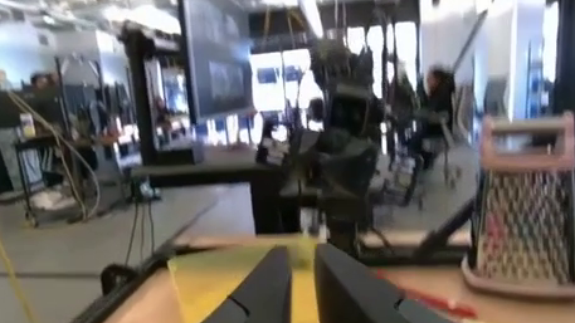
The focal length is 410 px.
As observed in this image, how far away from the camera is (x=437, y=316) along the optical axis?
67 millimetres

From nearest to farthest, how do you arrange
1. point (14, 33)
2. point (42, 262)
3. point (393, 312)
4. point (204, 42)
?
point (393, 312)
point (204, 42)
point (42, 262)
point (14, 33)

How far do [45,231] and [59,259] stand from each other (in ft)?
3.221

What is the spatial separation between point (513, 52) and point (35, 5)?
213.67 inches

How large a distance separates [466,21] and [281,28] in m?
2.034

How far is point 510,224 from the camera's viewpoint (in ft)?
1.994

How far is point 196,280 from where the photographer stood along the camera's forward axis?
26.22 inches

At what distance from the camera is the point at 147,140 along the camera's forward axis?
3.829ft

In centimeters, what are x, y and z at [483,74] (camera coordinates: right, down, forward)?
(213.0, -94.0, 464.7)

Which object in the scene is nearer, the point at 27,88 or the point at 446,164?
the point at 27,88

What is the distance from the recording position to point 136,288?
0.697 m

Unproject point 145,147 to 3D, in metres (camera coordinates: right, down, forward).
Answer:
(-0.417, -0.040, 1.170)

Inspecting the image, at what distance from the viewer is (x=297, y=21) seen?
460.6 cm

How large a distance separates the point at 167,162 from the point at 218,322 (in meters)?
1.147

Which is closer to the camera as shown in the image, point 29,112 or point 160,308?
point 160,308

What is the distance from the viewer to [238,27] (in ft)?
4.882

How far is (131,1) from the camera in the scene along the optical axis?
16.036 feet

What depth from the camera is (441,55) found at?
476.2 centimetres

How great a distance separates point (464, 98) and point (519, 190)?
4.563 meters

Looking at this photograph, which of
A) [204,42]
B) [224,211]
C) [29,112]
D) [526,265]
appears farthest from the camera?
[29,112]

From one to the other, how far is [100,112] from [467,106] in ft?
14.076

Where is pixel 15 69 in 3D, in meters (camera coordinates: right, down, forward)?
(-3.322, -1.126, 4.800)

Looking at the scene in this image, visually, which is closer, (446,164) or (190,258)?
(190,258)
